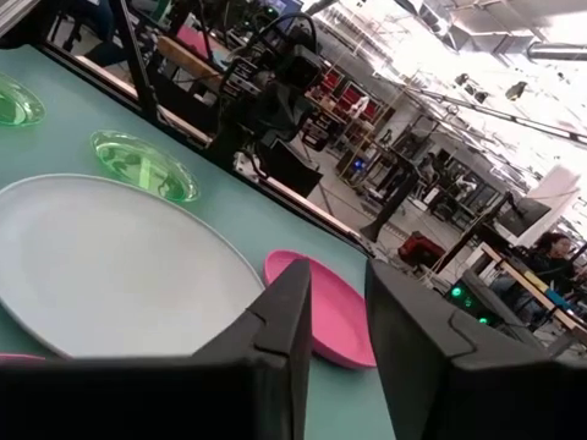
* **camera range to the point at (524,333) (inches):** 130.9
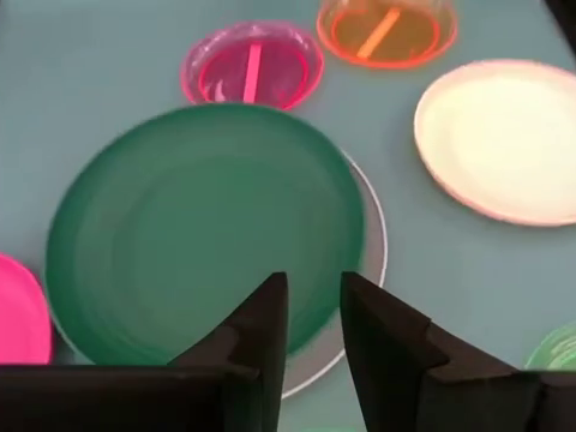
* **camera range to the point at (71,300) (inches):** 10.9
